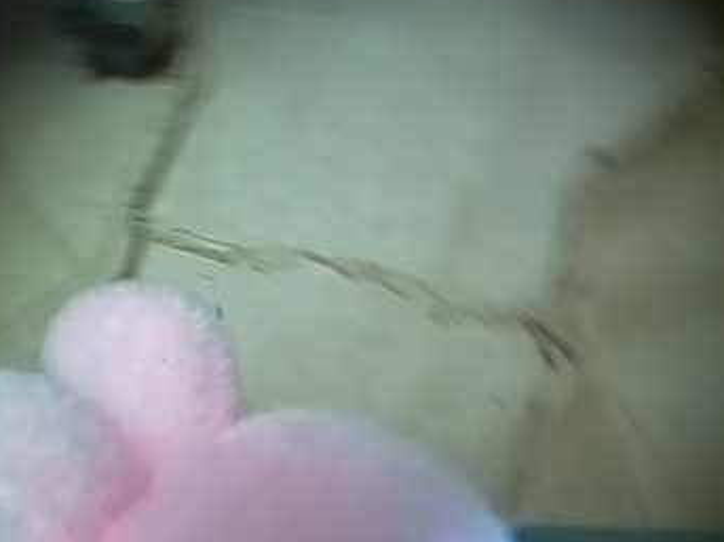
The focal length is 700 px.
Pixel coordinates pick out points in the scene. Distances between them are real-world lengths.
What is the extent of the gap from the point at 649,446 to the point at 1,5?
0.658ft

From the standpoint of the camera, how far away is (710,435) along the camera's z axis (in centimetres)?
16.6

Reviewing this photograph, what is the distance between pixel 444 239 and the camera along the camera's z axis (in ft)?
0.579

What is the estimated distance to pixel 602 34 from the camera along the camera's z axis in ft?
0.593

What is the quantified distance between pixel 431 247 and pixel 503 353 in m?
0.031

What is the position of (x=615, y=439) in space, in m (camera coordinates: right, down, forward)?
(0.059, 0.039, 0.167)

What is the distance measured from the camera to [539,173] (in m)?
0.178

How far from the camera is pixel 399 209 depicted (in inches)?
6.99

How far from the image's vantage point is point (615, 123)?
0.177 m

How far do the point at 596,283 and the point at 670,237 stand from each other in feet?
0.063

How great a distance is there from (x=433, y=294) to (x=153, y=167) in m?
0.078

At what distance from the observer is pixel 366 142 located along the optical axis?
180mm

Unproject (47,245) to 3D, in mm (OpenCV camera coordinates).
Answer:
(-81, -8, 174)

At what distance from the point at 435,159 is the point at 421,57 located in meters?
0.026

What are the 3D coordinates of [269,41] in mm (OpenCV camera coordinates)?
(-23, -59, 183)

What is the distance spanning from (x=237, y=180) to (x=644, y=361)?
4.20 inches

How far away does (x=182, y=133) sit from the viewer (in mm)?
179

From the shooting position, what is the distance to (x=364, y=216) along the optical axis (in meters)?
0.177
